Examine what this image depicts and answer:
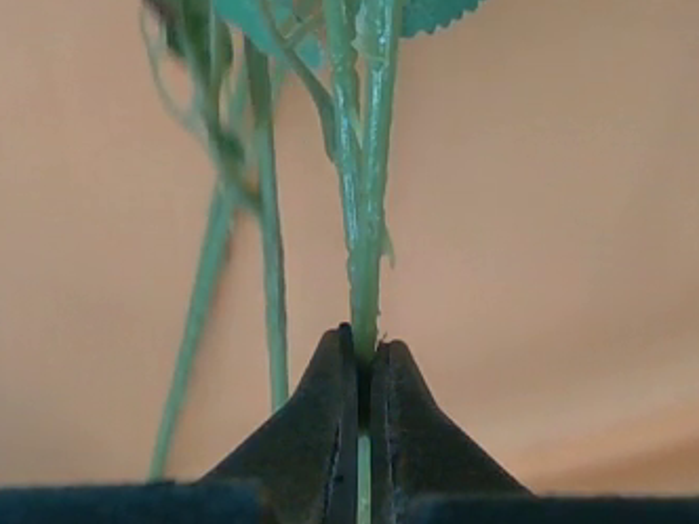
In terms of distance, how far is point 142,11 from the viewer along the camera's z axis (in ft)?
0.870

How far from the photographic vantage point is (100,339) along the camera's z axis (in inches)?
12.07

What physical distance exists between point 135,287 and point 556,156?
0.509ft

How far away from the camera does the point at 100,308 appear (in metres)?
0.303

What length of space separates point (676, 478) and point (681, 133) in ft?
0.301

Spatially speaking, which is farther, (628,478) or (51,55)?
(51,55)

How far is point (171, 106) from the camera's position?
26.7 centimetres

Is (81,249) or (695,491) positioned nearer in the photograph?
(695,491)

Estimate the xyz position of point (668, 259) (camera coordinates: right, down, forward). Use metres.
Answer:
(0.081, -0.001, 0.207)

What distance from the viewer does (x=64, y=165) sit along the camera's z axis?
0.971ft

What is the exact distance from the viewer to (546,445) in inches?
9.22

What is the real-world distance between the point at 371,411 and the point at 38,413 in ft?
0.854

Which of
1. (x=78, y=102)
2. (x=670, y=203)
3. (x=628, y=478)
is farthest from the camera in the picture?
(x=78, y=102)

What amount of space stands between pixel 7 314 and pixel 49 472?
0.216 feet

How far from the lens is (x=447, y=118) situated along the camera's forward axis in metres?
0.226

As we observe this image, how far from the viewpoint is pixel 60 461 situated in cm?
33.2

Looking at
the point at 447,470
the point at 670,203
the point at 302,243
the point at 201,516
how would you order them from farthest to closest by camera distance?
1. the point at 302,243
2. the point at 670,203
3. the point at 447,470
4. the point at 201,516

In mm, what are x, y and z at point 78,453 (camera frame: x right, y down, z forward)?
(-105, 74, 326)

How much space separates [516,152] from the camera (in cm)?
21.9

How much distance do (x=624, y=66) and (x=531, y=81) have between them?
24 millimetres

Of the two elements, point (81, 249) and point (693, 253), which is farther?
point (81, 249)

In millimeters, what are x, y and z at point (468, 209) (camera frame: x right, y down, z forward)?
(33, -15, 229)

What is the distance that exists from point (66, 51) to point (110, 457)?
0.493ft
